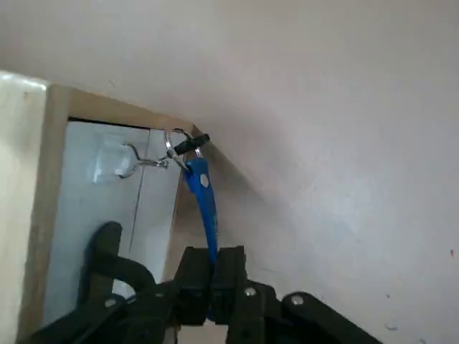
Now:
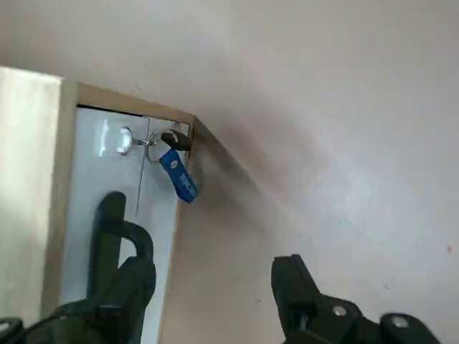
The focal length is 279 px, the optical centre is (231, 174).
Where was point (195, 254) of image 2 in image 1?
hidden
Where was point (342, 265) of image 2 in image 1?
[342, 275]
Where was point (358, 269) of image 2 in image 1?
[359, 279]
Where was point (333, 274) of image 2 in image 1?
[333, 286]
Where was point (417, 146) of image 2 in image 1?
[417, 147]
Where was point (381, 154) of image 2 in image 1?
[380, 156]
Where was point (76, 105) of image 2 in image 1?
moved
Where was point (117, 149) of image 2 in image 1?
moved
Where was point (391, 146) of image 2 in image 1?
[391, 148]
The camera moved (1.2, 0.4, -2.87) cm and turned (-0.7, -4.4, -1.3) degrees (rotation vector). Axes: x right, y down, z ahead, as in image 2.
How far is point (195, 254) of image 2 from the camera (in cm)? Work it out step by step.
In image 1: hidden, so can't triangulate
Depth: about 35.1 cm
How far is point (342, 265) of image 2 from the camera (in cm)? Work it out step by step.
In image 1: (342, 275)
Lens distortion: small
Without the rotation = (342, 275) rotated by (0.7, 4.4, 1.3) degrees = (365, 277)
Shift in x = 365 - 342 = 23 px
Pixels from centre = 365 - 231 = 134 px
Depth = (focal length * move right - pixels from centre * move ahead) / shift = (279 * 1.2 - 134 * (-2.87)) / 23 = (334.8 - (-384.58)) / 23 = 719.38 / 23 = 31.3 cm
